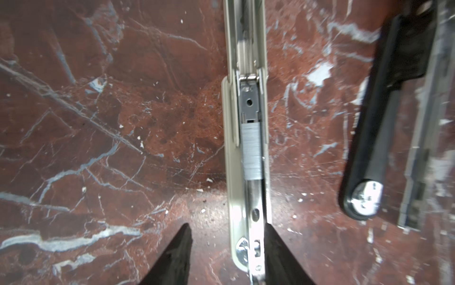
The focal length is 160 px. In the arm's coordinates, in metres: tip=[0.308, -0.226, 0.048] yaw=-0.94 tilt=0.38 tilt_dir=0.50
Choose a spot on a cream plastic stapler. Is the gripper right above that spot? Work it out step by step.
Cream plastic stapler: pixel (232, 173)
Spot straight below the gripper: (222, 200)
Gap right in the image ~ 0.007 m
Gap up in the image ~ 0.027 m
Image right, in the arm's axes = (cos(yaw), sin(yaw)) = (cos(-0.94), sin(-0.94)) = (0.590, -0.808)
Image up, in the arm's axes = (-sin(yaw), cos(yaw)) = (0.808, 0.590)
Move = gap right * image right + gap up * image up = 0.007 * (0.590, -0.808) + 0.027 * (0.808, 0.590) = (0.026, 0.010) m
Goal = tip + move = (0.308, -0.226) + (0.026, 0.010) = (0.334, -0.216) m
Distance to move = sqrt(0.026**2 + 0.010**2) = 0.028 m
Lined up (within 0.02 m)? 0.028 >= 0.02, so no
